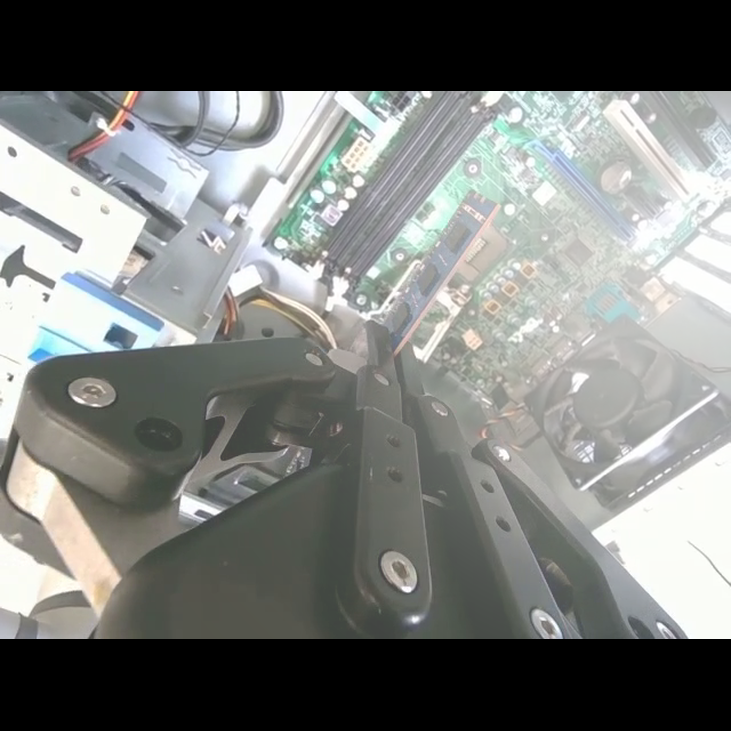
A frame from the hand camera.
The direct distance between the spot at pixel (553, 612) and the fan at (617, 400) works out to 24.8 cm.
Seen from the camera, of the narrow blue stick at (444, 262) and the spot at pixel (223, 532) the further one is the narrow blue stick at (444, 262).
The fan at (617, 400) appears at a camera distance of 27.8 cm.
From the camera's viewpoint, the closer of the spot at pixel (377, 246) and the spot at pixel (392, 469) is the spot at pixel (392, 469).
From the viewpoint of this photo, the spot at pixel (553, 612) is 6.7 cm away.
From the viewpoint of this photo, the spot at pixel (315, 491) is 7.9 cm away.
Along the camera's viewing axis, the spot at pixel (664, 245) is 33.6 cm out.
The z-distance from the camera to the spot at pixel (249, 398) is 9.4 cm.
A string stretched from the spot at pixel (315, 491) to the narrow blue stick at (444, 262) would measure 9.2 cm.
